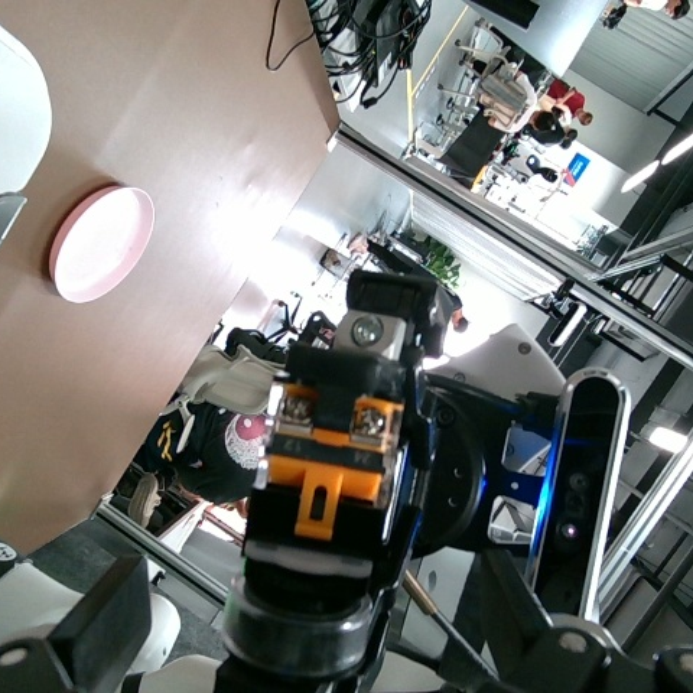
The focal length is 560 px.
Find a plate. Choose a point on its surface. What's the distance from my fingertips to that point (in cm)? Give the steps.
Where the fingertips would meet: pixel (319, 563), depth ≈ 16.4 cm
Plate: pixel (100, 241), depth ≈ 81.5 cm
Forward = object depth − fingertip depth = 81.5 − 16.4 = 65.1 cm
Right of the fingertips ≈ -36.1 cm
Down from the fingertips ≈ -22.4 cm
Straight-line distance = √(forward² + right² + down²) = √(65.1² + (-36.1)² + (-22.4)²) = 77.7 cm
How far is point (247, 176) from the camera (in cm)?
116.9
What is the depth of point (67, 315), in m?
0.858
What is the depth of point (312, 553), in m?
0.221
